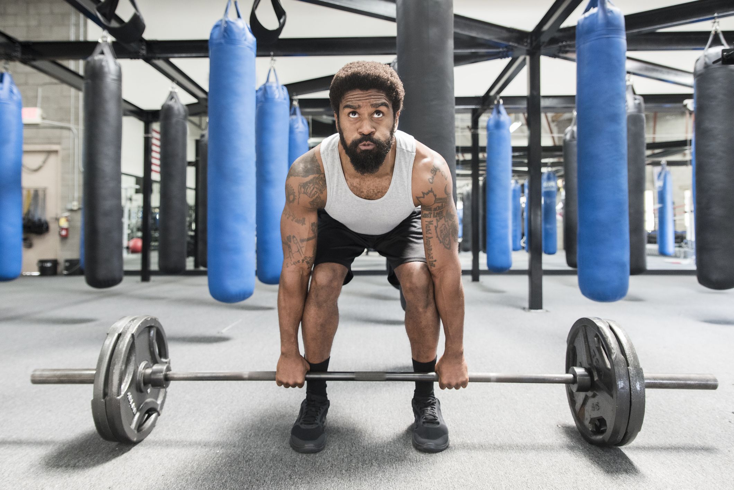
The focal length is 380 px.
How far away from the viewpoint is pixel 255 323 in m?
2.84

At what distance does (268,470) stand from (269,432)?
21cm

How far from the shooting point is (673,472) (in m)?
1.05

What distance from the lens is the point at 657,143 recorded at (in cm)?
628

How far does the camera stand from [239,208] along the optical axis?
6.31 ft

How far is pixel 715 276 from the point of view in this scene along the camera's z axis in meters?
2.12

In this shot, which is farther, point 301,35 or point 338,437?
point 301,35

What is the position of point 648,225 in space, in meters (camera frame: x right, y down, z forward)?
(7.19, -0.50, 9.81)

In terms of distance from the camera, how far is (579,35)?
1.93 m

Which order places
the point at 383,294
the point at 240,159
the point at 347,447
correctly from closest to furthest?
the point at 347,447
the point at 240,159
the point at 383,294

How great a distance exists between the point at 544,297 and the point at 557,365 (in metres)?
2.22

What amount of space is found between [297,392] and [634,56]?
172 inches

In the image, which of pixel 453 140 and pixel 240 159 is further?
pixel 240 159

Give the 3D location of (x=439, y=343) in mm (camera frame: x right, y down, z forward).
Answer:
(461, 628, 2443)

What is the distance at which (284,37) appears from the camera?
304 centimetres

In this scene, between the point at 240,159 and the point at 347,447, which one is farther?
the point at 240,159

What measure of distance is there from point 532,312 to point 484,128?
21.1 feet

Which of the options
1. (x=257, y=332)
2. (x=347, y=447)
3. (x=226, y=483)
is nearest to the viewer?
(x=226, y=483)

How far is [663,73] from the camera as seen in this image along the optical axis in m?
3.51

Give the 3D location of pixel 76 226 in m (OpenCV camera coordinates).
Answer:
(-4.85, -0.32, 6.41)

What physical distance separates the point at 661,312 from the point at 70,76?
5.40 m

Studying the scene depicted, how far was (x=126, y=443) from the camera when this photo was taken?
117 cm

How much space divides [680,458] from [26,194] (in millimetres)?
8512
